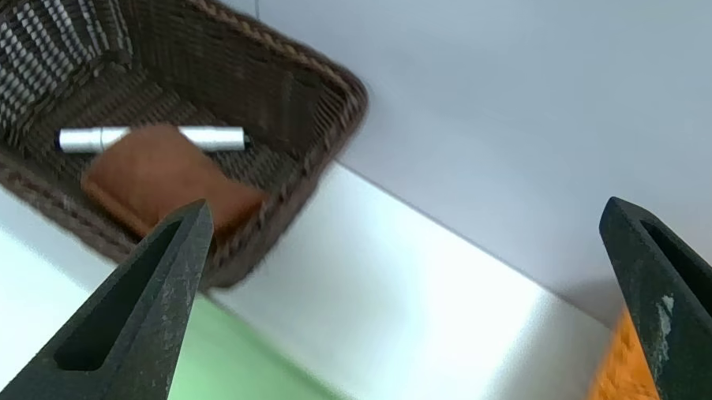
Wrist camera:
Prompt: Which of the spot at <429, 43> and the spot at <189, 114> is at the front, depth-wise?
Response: The spot at <429, 43>

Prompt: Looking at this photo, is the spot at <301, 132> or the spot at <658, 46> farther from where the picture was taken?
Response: The spot at <301, 132>

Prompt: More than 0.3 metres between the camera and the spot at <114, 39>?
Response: Yes

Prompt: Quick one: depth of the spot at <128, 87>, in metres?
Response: Approx. 0.47 metres

